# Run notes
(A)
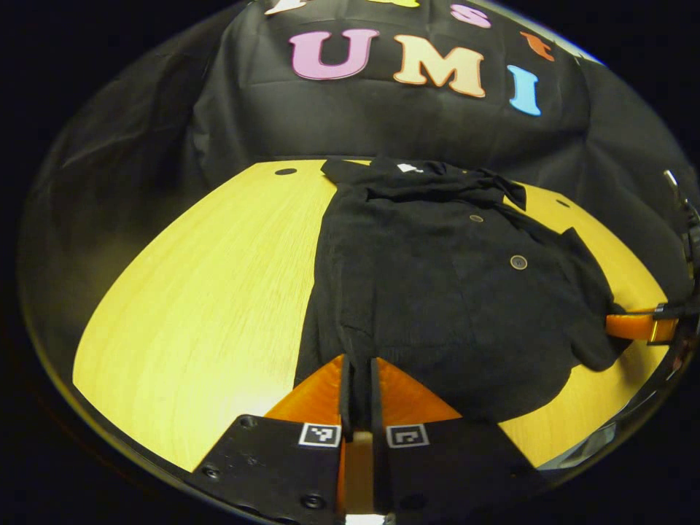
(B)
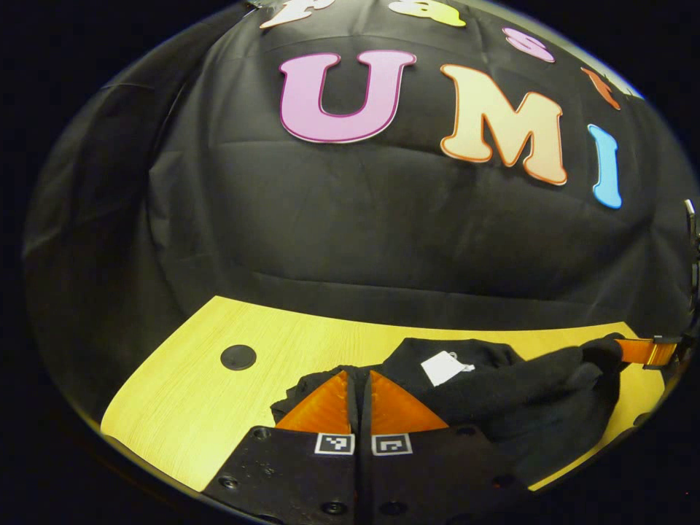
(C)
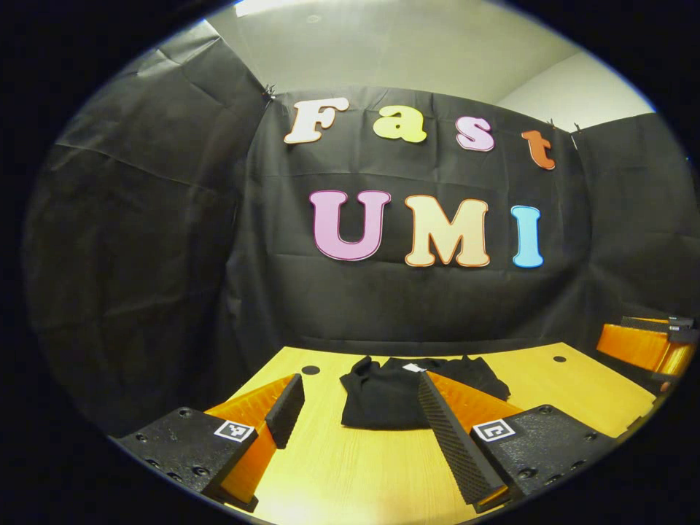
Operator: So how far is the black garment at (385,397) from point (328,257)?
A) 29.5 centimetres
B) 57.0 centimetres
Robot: B)
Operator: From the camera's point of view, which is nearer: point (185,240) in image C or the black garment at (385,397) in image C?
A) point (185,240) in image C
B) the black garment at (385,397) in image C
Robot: B)
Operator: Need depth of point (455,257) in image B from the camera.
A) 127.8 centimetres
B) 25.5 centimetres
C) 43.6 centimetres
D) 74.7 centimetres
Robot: C)
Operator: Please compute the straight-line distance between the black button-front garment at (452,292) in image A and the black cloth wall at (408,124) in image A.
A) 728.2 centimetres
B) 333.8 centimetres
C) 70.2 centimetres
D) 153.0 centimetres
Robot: C)
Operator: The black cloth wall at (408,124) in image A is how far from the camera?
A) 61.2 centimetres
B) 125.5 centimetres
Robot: A)
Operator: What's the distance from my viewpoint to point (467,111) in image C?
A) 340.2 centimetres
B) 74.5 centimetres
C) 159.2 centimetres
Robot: B)
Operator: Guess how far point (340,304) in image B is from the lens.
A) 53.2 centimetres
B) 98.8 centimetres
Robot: A)
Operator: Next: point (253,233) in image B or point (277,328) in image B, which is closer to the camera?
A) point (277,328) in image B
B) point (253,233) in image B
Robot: A)
